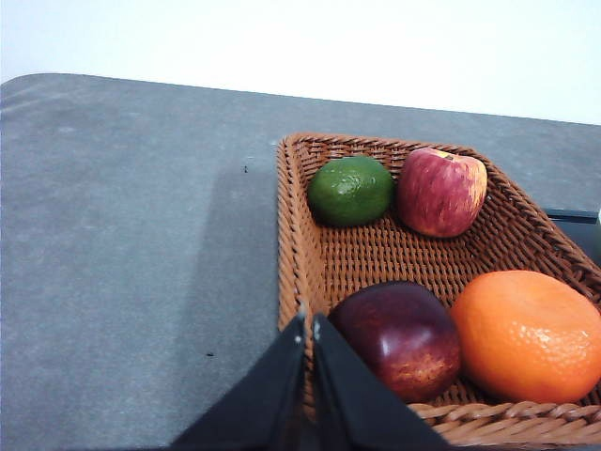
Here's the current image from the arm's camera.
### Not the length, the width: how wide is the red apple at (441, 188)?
2.7 in

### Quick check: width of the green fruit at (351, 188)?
2.8 in

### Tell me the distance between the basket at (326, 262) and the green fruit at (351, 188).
2.4 in

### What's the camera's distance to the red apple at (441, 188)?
13.0 in

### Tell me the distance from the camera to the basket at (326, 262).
12.7 in

